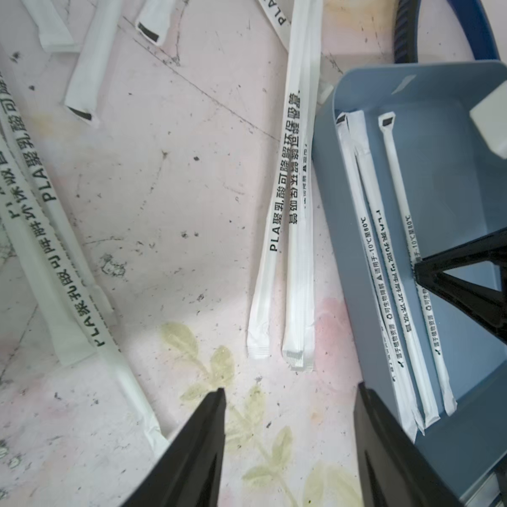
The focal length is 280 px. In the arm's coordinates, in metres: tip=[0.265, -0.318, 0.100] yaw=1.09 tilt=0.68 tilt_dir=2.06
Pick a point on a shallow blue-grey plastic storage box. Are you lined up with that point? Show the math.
Shallow blue-grey plastic storage box: at (470, 191)
Going straight down, the gripper lands at: (234, 347)
Error right in the image ≈ 0.211 m
Error up in the image ≈ 0.109 m
Image right, in the arm's axes = (cos(yaw), sin(yaw)) = (cos(1.09), sin(1.09)) = (0.462, 0.887)
Image up, in the arm's axes = (-sin(yaw), cos(yaw)) = (-0.887, 0.462)
Move = error right × image right + error up × image up = 0.211 × (0.462, 0.887) + 0.109 × (-0.887, 0.462) = (0.001, 0.238) m
New position = tip + move = (0.265, -0.318) + (0.001, 0.238) = (0.266, -0.080) m
Distance to move = √(0.001² + 0.238²) = 0.238 m
Lined up (within 0.02 m)? 0.238 ≥ 0.02, so no
